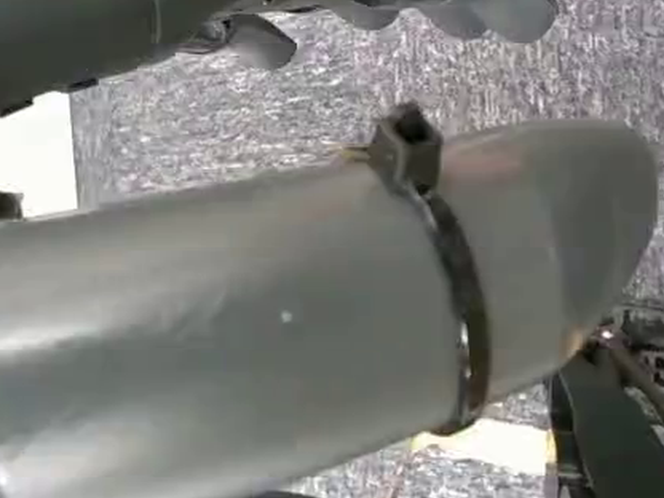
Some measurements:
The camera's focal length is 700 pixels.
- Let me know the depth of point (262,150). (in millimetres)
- 834 mm
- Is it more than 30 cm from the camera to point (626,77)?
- yes
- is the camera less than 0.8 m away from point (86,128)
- no
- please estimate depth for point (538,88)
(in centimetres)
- 61.3 cm
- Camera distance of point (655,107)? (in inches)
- 21.7 in
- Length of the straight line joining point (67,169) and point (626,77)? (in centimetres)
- 85.9 cm
